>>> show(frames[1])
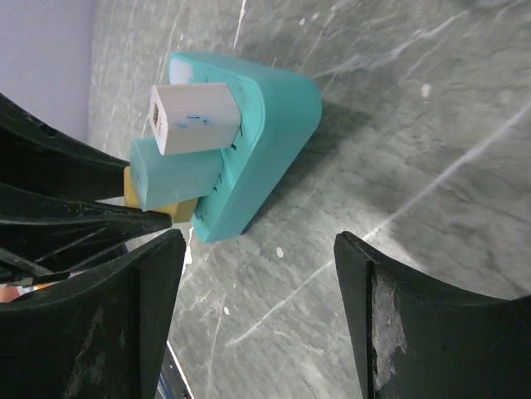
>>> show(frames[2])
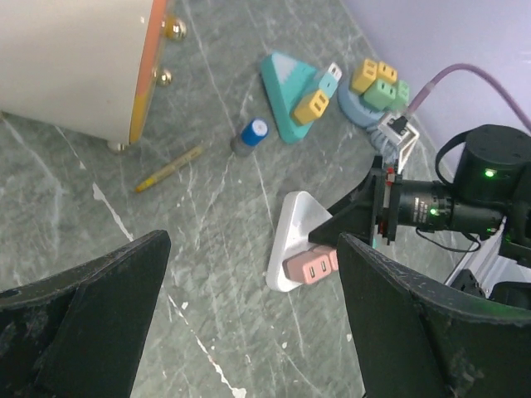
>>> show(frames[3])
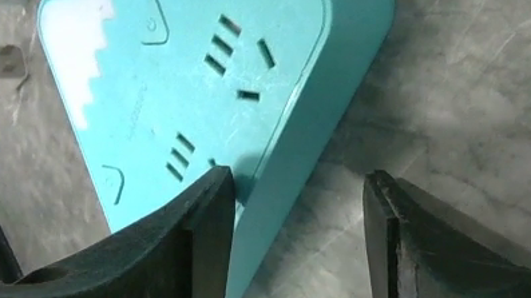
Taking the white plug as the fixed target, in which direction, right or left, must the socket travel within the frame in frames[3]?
Left

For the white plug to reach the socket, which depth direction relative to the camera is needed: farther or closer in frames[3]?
Closer

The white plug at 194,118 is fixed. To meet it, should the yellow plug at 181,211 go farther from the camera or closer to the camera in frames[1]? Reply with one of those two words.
Closer

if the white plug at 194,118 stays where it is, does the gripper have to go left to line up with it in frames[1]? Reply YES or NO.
YES

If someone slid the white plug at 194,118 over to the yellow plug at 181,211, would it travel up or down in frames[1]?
Down

